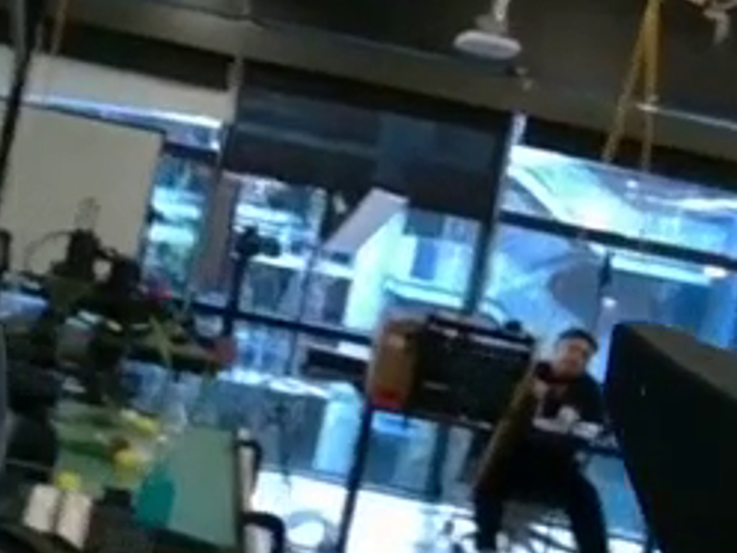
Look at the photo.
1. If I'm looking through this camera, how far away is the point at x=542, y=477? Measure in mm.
Somewhere near 3986 mm.
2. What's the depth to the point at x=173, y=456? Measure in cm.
It's 204 cm away.
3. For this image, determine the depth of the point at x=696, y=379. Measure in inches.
Around 4 in.
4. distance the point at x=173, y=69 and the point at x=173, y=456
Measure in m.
Best guess: 3.05 m.
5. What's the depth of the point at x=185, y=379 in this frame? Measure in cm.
That's 273 cm.
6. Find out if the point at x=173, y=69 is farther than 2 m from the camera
Yes.
